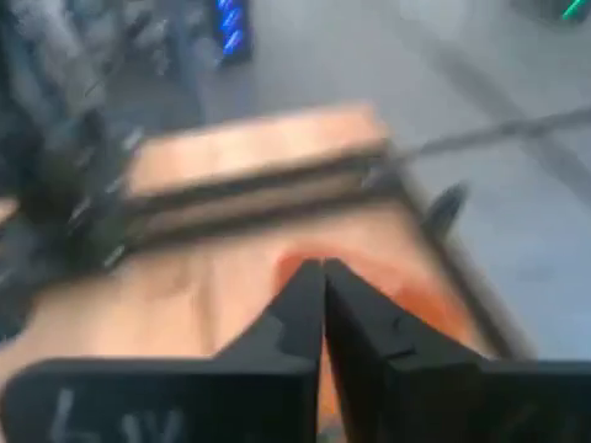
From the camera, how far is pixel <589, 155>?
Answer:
1.74 metres
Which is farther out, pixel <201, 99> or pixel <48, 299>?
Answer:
Pixel <201, 99>
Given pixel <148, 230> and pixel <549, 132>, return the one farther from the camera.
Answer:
Pixel <549, 132>
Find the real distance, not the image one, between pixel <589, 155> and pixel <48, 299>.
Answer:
2.05 metres
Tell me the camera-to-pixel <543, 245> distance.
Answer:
1.41 metres
